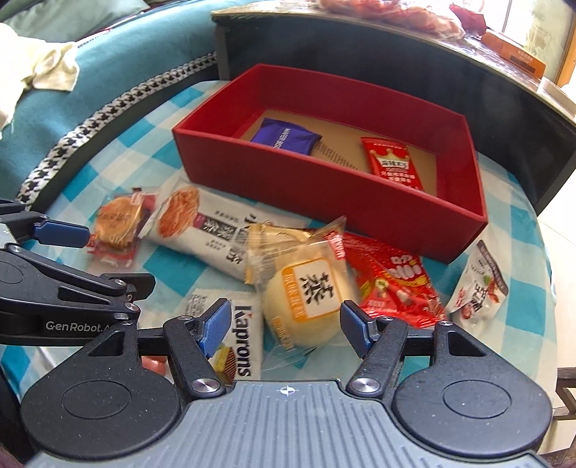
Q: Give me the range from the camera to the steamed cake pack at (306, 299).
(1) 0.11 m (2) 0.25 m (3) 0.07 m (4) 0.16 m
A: 4
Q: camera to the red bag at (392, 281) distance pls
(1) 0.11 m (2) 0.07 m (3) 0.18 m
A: 3
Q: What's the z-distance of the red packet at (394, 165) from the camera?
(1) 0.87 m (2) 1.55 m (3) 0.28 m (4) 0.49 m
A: 3
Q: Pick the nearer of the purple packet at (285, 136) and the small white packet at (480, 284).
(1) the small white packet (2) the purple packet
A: 1
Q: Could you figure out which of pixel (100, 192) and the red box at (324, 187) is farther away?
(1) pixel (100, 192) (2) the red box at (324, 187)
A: 1
